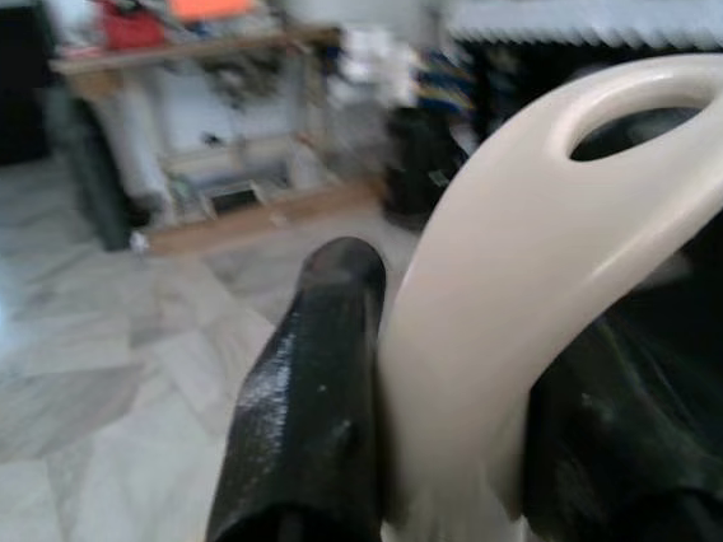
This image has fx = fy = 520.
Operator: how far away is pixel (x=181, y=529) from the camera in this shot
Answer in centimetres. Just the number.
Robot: 87.6
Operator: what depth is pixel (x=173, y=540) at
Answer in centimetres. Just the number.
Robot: 86.3
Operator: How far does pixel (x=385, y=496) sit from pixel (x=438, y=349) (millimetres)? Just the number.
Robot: 21
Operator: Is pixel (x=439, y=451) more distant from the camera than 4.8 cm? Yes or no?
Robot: Yes.
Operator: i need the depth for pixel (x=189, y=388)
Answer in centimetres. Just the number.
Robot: 117.2
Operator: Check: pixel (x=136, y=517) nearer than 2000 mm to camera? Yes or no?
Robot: Yes.
